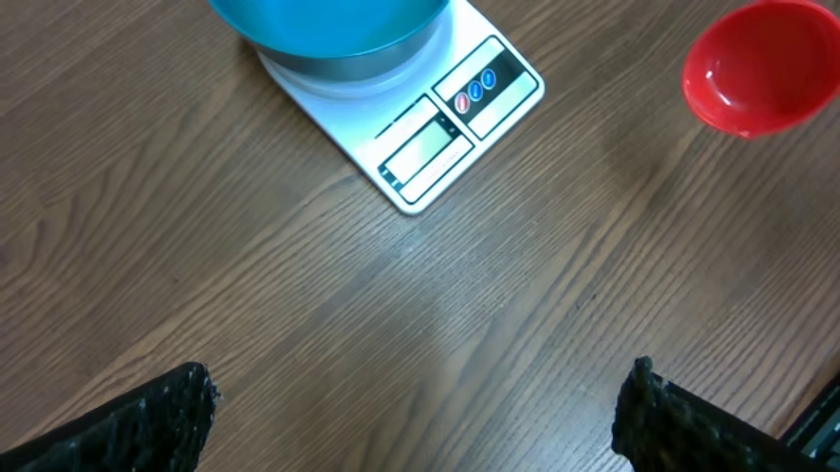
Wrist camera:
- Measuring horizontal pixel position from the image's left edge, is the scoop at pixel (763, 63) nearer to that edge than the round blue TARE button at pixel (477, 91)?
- no
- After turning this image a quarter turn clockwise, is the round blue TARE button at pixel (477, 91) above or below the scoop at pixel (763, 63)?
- above
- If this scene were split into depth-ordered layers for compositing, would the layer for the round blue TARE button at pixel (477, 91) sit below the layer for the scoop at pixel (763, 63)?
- yes
